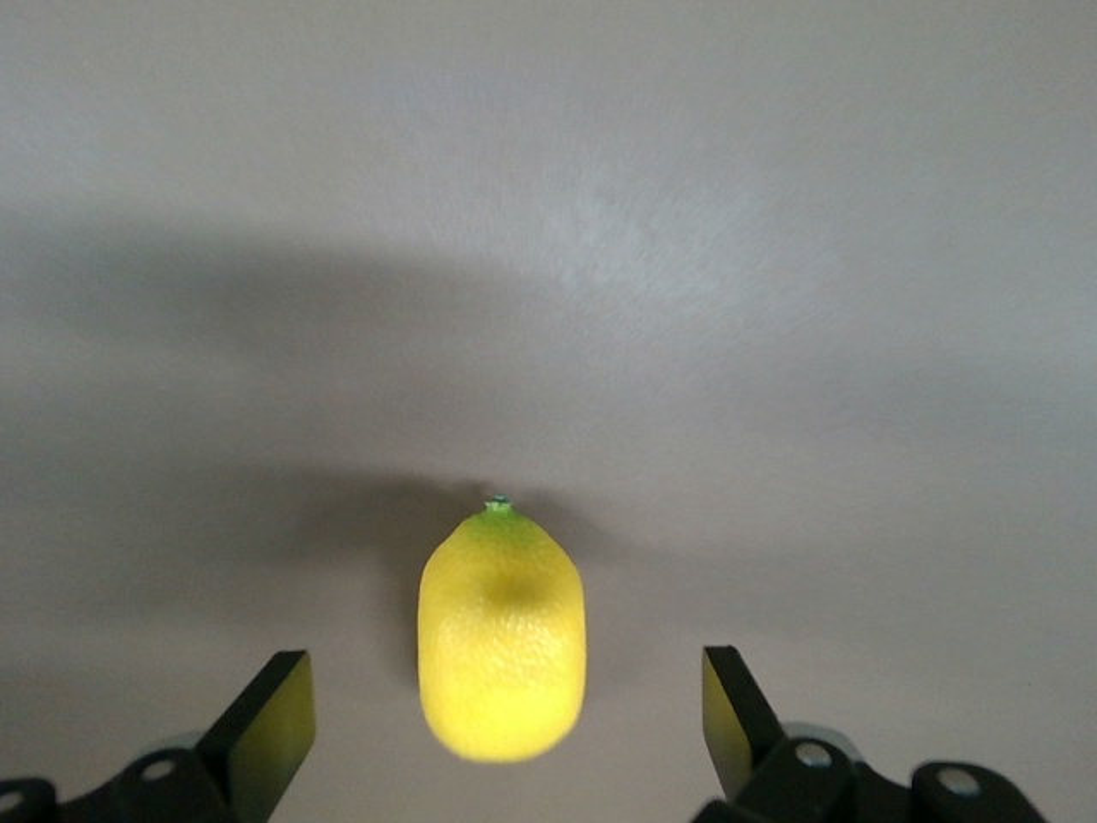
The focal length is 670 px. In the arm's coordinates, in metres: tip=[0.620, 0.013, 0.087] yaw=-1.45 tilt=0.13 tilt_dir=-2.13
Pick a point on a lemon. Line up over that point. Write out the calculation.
Lemon: pixel (501, 590)
Going straight down, the gripper lands at: (503, 592)
Offset right in the picture: about 0.000 m
Offset up in the picture: about 0.000 m
Picture right, in the arm's axes = (cos(yaw), sin(yaw)) = (cos(-1.45), sin(-1.45)) = (0.121, -0.993)
Picture up, in the arm's axes = (-sin(yaw), cos(yaw)) = (0.993, 0.121)
Move = offset right * picture right + offset up * picture up = 0.000 * (0.121, -0.993) + 0.000 * (0.993, 0.121) = (0.000, 0.000) m
New position = tip + move = (0.620, 0.013) + (0.000, 0.000) = (0.620, 0.013) m
Distance to move = sqrt(0.000^2 + 0.000^2) = 0.000 m
Lined up already (within 0.02 m)? 0.000 < 0.02, so yes
